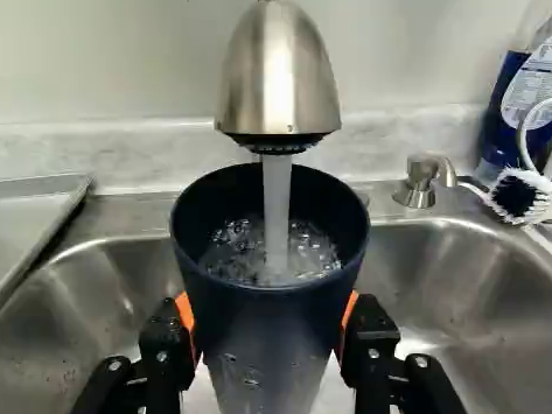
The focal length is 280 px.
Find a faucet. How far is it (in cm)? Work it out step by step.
Location: (416, 193)
Endpoints: (417, 208), (438, 156)
Apparent size = sqrt((438 - 417)^2 + (208 - 156)^2) = 56 px
True size: about 6.9 cm
Distance from the camera = focal length * true size / apparent size = 280 * 6.9 / 56 = 34.5 cm
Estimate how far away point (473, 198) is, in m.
0.385
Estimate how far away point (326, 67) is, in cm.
11.1
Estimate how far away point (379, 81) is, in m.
0.393
